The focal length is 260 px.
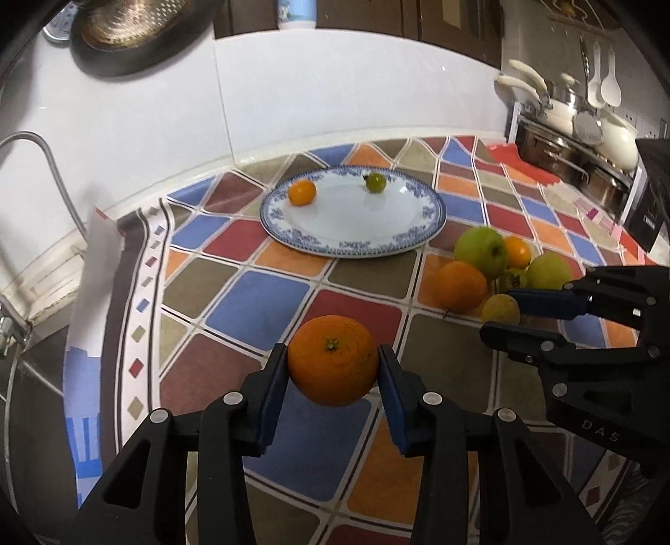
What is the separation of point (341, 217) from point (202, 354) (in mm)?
202

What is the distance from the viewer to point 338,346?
0.307 ft

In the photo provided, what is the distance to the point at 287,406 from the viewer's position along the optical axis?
0.14 m

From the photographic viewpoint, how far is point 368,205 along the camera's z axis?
0.31 metres

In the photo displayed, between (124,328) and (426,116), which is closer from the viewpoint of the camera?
(124,328)

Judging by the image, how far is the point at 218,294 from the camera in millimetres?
215

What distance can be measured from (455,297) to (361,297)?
0.07 meters

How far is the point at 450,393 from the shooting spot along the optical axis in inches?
5.64

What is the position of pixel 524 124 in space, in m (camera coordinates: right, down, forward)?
(0.523, -0.437, 0.450)

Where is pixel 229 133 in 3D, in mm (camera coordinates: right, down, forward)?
(-148, -218, 306)

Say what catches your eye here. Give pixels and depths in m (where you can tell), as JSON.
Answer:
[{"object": "counter", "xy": [260, 302], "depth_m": 0.206}, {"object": "pan", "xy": [112, 33]}, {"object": "orange", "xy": [332, 359], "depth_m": 0.091}, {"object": "green apple", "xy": [481, 250], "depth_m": 0.180}, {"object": "green tomato-like fruit", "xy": [514, 277], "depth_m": 0.177}]

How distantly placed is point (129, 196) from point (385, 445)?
0.43 m

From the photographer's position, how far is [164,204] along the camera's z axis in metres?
0.29

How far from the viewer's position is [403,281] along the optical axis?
21.4 cm

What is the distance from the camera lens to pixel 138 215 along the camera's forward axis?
0.28m

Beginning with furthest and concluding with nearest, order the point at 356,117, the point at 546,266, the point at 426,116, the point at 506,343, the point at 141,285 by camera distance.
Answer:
1. the point at 426,116
2. the point at 356,117
3. the point at 141,285
4. the point at 546,266
5. the point at 506,343

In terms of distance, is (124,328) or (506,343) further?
(124,328)

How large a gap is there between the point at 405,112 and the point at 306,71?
21.1 cm
